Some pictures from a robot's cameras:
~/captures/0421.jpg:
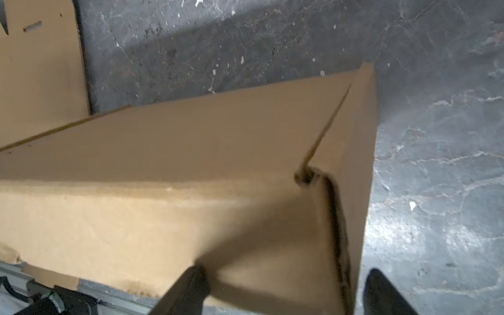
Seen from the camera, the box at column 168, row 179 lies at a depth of 89 mm.
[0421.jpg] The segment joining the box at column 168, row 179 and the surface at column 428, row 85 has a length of 193 mm.
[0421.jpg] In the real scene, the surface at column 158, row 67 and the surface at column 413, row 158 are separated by 286 mm, point to point.
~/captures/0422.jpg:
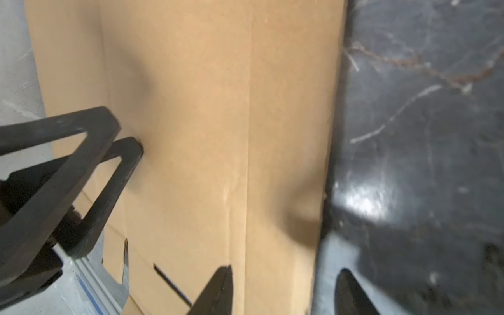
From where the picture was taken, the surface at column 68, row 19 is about 250 mm away.
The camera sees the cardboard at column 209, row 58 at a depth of 124 mm.
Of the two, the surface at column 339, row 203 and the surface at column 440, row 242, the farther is the surface at column 339, row 203.
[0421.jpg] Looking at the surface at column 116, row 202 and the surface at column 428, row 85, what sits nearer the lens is the surface at column 116, row 202.
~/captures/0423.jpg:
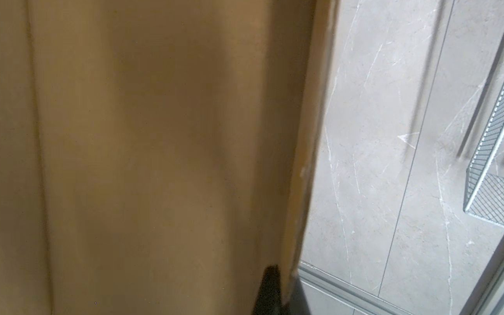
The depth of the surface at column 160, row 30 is 116 mm.
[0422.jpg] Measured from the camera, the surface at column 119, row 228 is 289 mm away.
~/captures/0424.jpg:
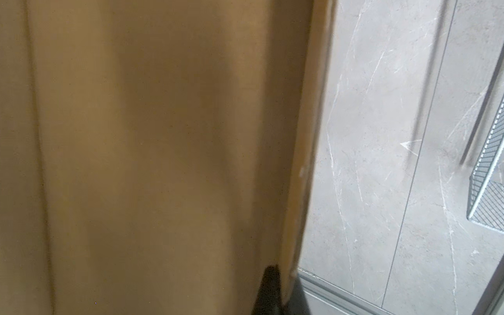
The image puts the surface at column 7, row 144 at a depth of 158 mm.
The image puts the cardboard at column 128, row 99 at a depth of 135 mm.
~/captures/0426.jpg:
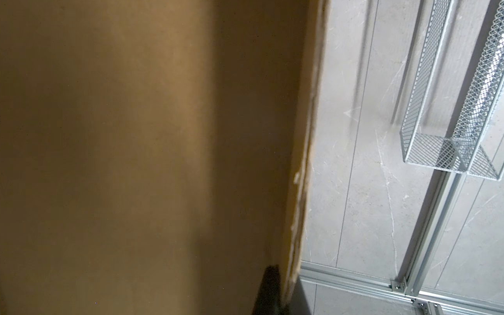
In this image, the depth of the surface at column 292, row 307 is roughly 74 mm.
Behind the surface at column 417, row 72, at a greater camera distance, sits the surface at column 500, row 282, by 194 mm.
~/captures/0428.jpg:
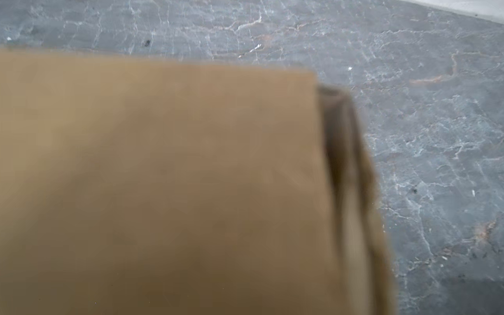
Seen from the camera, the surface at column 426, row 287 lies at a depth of 201 mm.
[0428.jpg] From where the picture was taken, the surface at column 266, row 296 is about 129 mm away.
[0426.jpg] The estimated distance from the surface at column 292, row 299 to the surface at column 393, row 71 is 453 mm.
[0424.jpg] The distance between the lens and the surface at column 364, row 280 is 631 mm.
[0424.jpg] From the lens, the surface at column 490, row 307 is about 464 mm away.
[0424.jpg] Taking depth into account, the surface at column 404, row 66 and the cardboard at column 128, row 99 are 382 mm apart.
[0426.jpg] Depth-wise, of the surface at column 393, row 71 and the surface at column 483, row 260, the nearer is the surface at column 393, row 71.
